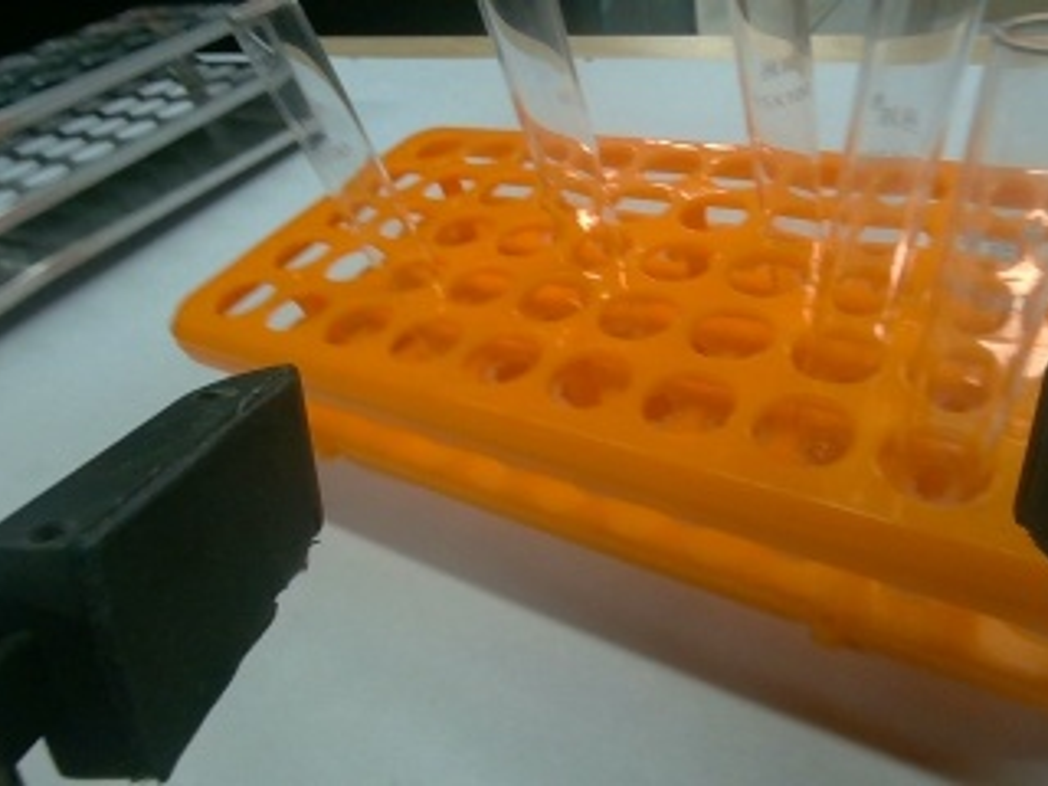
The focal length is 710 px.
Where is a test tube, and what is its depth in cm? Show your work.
Location: (584, 171)
Edge pixels: (529, 142), (591, 122)
Apparent size = √((591 - 529)² + (142 - 122)²) = 65 px
Physical size ≈ 1.4 cm
Distance from the camera = focal length × physical size / apparent size = 710 × 1.4 / 65 = 15.3 cm
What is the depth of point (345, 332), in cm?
18.0
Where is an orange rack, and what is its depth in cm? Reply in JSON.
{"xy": [607, 401], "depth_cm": 14.3}
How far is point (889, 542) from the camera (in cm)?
11.2
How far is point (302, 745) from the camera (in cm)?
15.1
